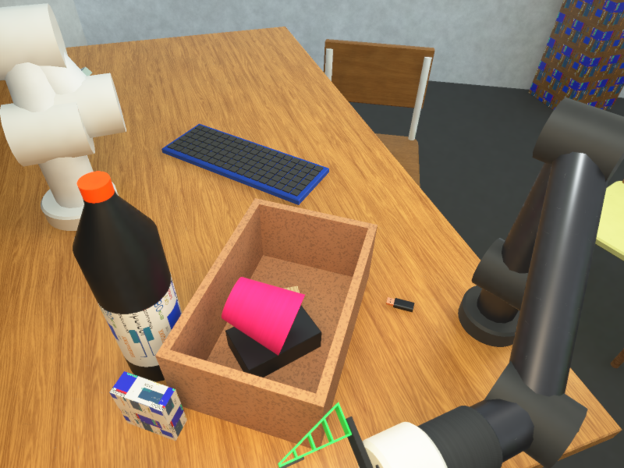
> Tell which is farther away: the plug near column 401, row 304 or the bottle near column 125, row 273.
the plug
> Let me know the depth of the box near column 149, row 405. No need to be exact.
0.51 m
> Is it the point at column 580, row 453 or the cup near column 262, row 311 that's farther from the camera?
the point at column 580, row 453
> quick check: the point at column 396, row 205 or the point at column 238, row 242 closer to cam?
the point at column 238, row 242
